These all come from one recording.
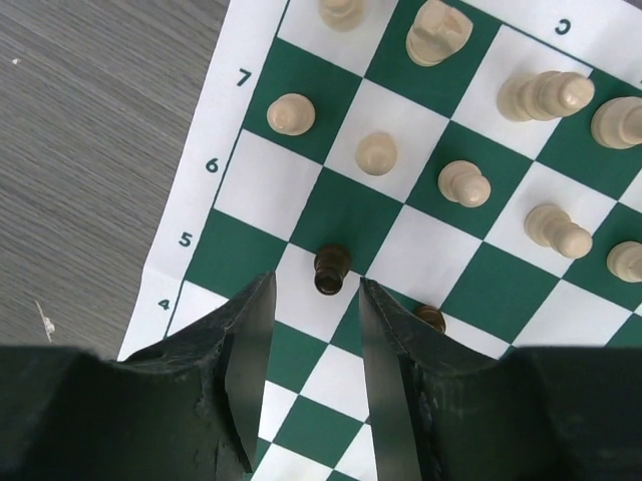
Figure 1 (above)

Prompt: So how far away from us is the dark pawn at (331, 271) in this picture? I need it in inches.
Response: 5.9 inches

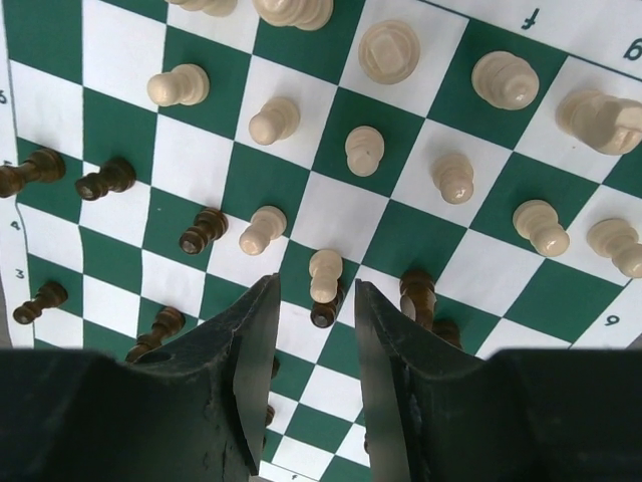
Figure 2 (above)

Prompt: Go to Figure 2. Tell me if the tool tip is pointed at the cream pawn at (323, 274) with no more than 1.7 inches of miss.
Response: yes

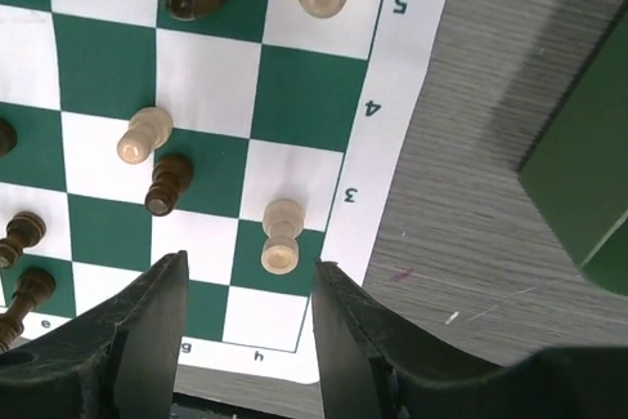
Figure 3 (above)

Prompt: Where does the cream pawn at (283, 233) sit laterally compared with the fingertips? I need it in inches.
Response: right 0.5 inches

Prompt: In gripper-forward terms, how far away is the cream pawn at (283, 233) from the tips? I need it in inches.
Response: 1.3 inches

